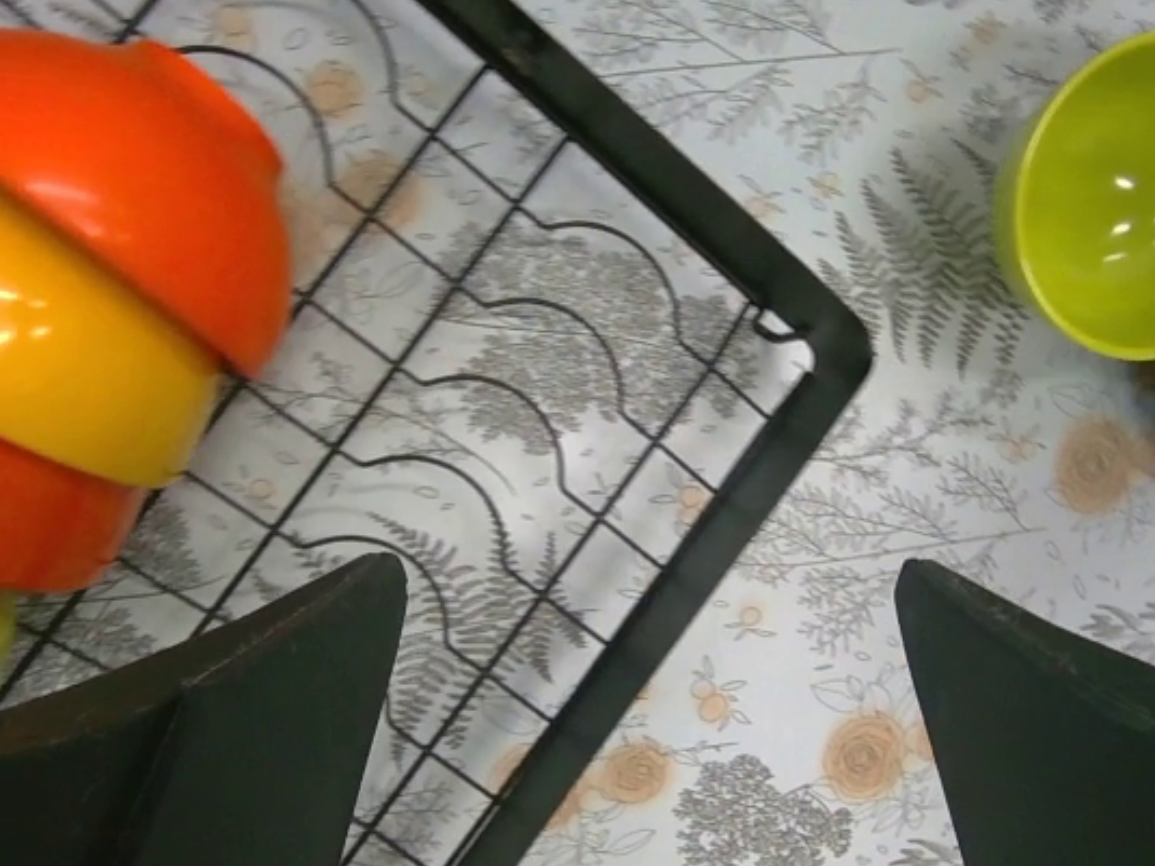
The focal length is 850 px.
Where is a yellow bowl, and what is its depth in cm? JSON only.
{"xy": [96, 383], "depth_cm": 20.4}
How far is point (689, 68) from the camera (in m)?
0.33
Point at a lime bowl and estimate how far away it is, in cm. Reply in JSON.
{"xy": [1136, 176], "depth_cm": 33.1}
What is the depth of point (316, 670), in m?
0.11
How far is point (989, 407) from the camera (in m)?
0.38
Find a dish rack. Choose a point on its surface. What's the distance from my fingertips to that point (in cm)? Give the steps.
Where the fingertips would meet: pixel (648, 579), depth ~ 14.9 cm
Dish rack: pixel (555, 376), depth ~ 33.0 cm
Forward = object depth - fingertip depth = 33.0 - 14.9 = 18.1 cm
Right of the fingertips ~ -3.8 cm
Down from the fingertips ~ -5.7 cm
Total distance = sqrt(forward**2 + right**2 + down**2) = sqrt(18.1**2 + (-3.8)**2 + (-5.7)**2) = 19.4 cm
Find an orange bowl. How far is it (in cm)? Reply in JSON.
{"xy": [124, 143], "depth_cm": 19.5}
